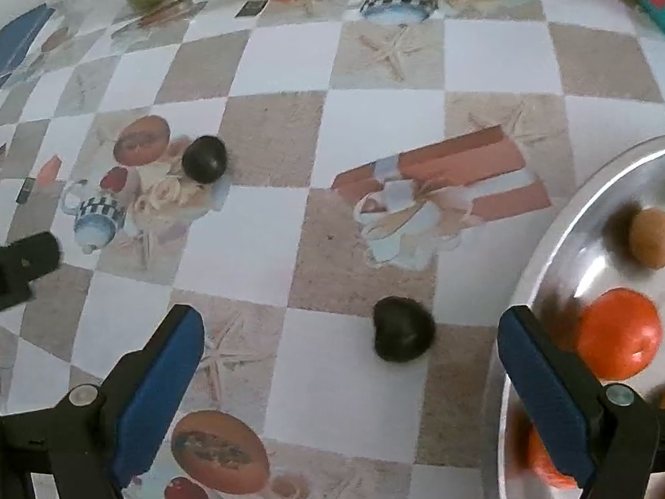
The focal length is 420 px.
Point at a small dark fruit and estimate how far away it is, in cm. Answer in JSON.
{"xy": [404, 323], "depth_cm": 15.3}
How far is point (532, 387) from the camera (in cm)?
8.6
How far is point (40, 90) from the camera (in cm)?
33.5
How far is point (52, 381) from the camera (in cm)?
19.3
